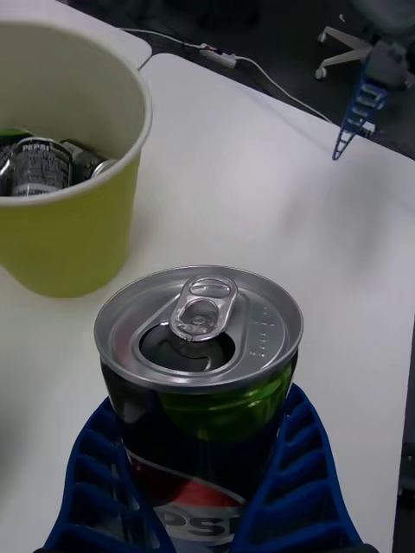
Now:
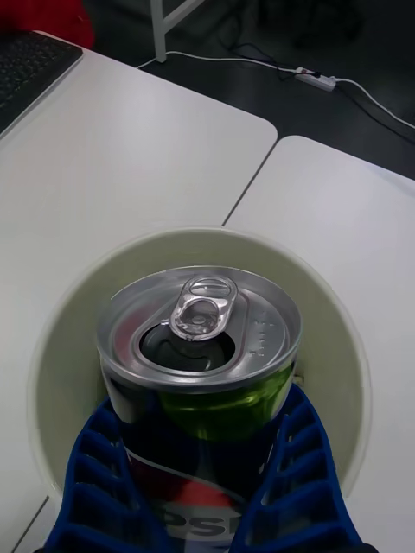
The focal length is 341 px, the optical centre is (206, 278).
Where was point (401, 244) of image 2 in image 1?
[250, 137]
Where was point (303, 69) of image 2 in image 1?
[206, 45]
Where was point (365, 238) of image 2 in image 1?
[220, 131]
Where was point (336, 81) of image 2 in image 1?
[236, 59]
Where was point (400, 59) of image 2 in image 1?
[292, 45]
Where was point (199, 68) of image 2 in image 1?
hidden
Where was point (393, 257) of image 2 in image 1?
[243, 146]
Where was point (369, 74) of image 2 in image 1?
[266, 56]
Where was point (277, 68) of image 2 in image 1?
[182, 43]
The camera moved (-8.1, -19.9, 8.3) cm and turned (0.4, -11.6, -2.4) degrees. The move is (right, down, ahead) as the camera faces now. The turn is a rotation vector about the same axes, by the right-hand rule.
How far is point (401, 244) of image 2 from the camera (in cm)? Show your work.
Match in image 1: (250, 137)
Lens distortion: small
Without the rotation = (250, 137) rotated by (-0.4, 11.6, 2.4) degrees = (329, 136)
Disparity in y = 136 - 244 = -108 px
Pixels from centre = 136 - 278 = -142 px
Depth = (focal length * move down - pixels from centre * move ahead) / disparity = (341 * (-19.9) - (-142) * 8.3) / (-108) = (-6785.9 - (-1178.6)) / (-108) = -5607.3 / (-108) = 51.9 cm
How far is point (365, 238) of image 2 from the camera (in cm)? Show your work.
Match in image 1: (220, 131)
Lens distortion: small
Without the rotation = (220, 131) rotated by (-0.4, 11.6, 2.4) degrees = (297, 131)
Disparity in y = 131 - 238 = -107 px
Pixels from centre = 131 - 278 = -147 px
Depth = (focal length * move down - pixels from centre * move ahead) / disparity = (341 * (-19.9) - (-147) * 8.3) / (-107) = (-6785.9 - (-1220.1)) / (-107) = -5565.8 / (-107) = 52.0 cm
